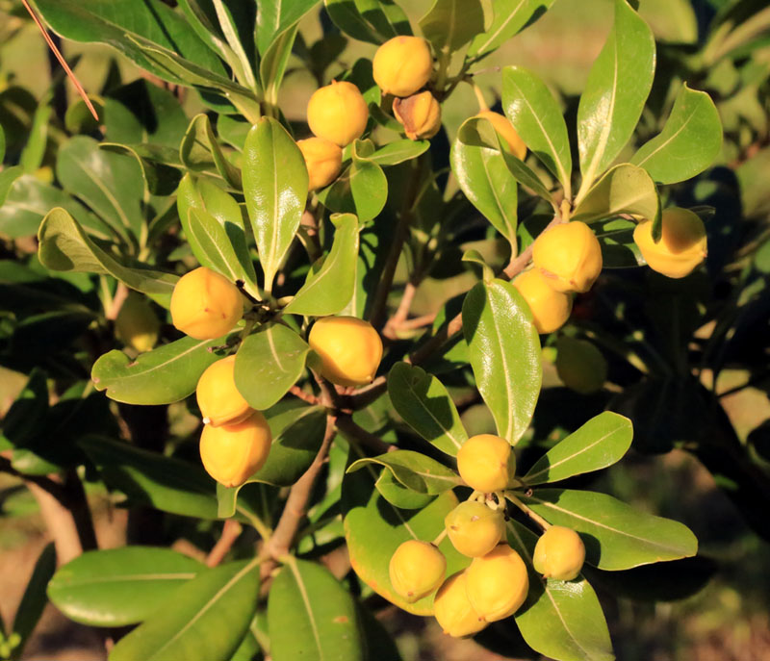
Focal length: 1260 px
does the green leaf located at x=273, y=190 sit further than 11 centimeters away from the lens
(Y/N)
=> Y
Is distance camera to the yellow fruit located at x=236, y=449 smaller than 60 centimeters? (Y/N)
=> Y
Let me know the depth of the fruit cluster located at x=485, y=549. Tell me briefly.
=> The distance from the camera to the fruit cluster located at x=485, y=549 is 26.9 centimeters.
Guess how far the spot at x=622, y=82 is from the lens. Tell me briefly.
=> The spot at x=622, y=82 has a depth from the camera of 28.4 centimeters.
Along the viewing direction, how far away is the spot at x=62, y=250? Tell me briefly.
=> The spot at x=62, y=250 sits 25.5 centimeters from the camera.
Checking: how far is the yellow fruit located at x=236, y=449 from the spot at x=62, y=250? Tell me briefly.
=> The distance from the yellow fruit located at x=236, y=449 to the spot at x=62, y=250 is 5.5 centimeters.
